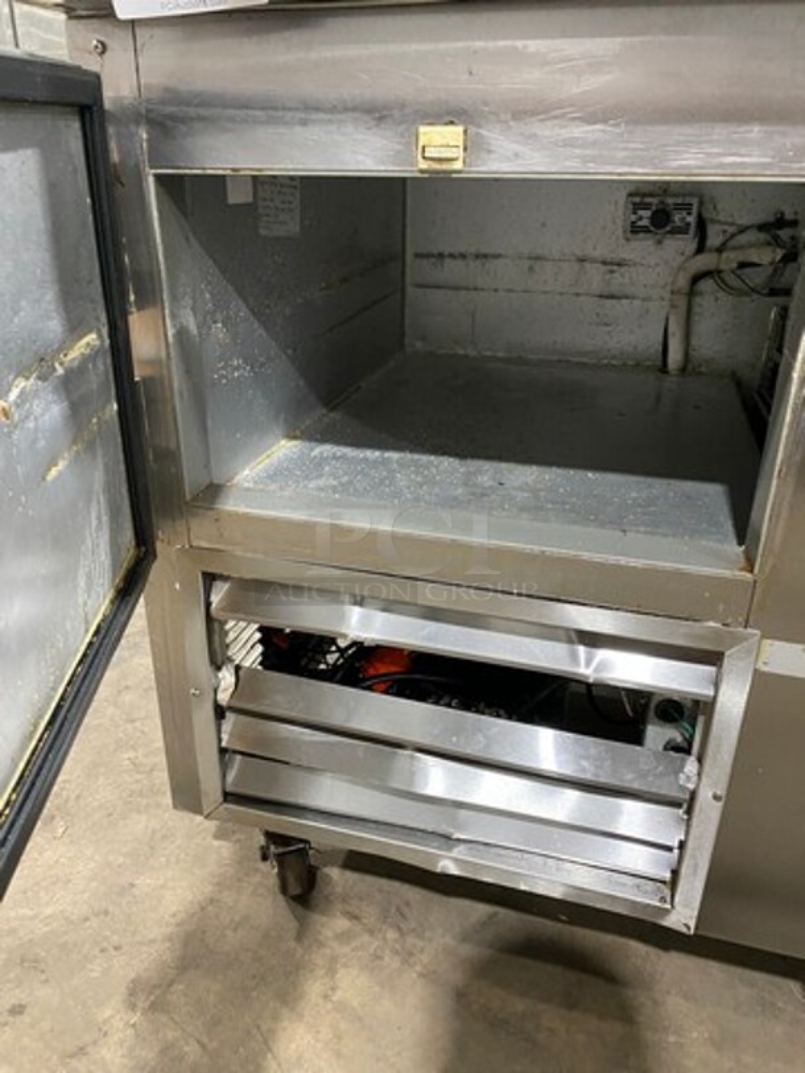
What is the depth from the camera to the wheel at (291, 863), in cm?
97.1
